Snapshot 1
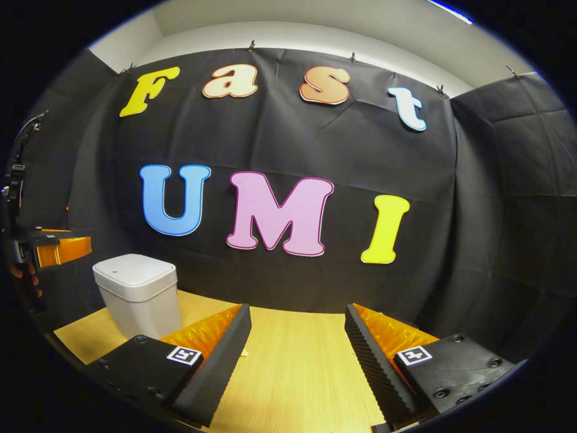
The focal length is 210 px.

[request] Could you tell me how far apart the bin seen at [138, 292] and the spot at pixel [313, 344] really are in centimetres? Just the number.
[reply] 63.1
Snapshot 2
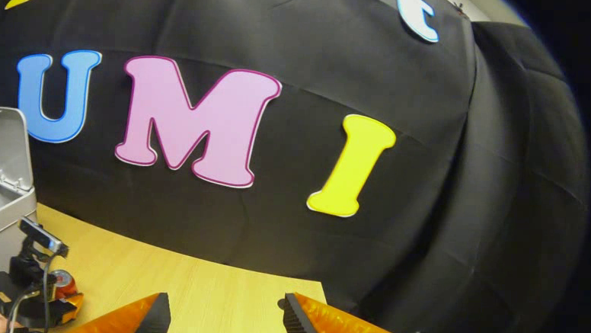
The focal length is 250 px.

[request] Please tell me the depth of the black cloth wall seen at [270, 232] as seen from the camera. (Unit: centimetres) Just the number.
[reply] 74.6
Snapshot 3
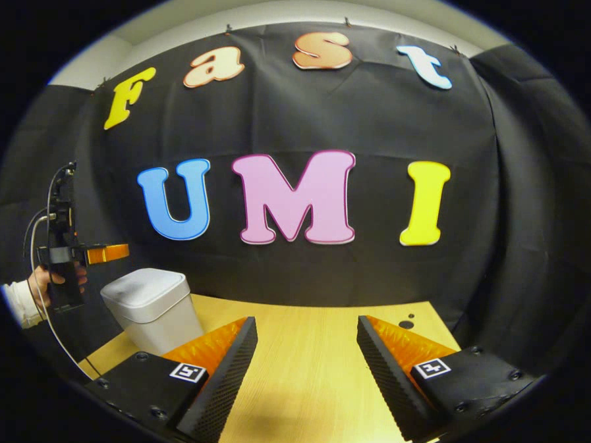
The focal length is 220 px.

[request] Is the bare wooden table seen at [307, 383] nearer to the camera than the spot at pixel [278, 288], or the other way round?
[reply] bare wooden table seen at [307, 383]
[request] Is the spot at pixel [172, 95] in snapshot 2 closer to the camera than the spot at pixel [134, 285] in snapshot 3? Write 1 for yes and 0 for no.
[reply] 0
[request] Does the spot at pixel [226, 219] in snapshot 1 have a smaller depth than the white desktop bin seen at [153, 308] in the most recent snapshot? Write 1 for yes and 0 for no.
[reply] 0
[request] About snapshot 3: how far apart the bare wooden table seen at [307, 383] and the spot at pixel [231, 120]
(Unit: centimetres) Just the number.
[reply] 95.6
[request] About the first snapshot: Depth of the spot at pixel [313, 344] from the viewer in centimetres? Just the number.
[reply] 61.6
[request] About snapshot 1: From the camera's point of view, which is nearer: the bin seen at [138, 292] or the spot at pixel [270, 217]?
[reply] bin seen at [138, 292]
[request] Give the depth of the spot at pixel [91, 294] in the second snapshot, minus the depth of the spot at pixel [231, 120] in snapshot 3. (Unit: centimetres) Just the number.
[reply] -28.1
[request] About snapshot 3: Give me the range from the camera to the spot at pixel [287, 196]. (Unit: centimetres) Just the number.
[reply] 69.6
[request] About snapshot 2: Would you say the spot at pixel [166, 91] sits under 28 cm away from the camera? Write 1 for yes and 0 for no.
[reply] 0
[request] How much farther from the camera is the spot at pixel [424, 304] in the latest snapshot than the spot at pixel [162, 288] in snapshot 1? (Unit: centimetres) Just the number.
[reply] 33.5
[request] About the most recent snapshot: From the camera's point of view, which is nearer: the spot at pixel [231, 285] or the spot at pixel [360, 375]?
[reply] spot at pixel [360, 375]
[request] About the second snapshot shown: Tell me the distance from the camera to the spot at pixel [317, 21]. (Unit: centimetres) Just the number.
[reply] 57.7
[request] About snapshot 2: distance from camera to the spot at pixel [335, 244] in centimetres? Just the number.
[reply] 80.8
